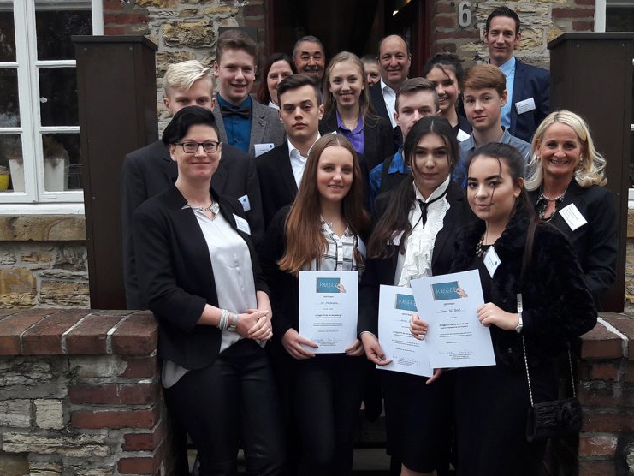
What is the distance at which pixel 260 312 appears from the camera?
8.14ft

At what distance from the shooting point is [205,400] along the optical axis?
7.96ft

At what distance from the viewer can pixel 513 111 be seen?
3950 mm

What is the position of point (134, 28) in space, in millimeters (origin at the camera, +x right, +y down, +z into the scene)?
(-1415, -1626, 5009)

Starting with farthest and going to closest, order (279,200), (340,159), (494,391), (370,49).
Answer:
(370,49)
(279,200)
(340,159)
(494,391)

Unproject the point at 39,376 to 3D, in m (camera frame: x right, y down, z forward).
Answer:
(-1.05, 0.52, 2.45)

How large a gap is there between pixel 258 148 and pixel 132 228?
0.99 m

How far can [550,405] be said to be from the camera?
2.15 metres

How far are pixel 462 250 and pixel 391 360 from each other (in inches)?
20.1

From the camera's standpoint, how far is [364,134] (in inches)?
141

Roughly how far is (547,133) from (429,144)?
465 millimetres

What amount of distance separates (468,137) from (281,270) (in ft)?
4.38

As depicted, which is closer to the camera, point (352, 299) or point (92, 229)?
point (352, 299)

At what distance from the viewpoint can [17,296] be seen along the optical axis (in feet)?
16.7

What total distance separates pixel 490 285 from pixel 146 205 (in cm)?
128

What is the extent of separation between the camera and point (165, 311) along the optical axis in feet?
7.64

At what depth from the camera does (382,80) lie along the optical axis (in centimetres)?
452

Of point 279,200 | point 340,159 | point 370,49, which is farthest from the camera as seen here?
point 370,49

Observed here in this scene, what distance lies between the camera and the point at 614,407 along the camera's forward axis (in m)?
2.34

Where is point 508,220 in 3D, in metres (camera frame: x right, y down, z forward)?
(0.69, -0.06, 2.28)

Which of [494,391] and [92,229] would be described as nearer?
[494,391]

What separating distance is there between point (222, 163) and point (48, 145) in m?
2.97

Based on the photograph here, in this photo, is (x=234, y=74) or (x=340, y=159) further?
(x=234, y=74)
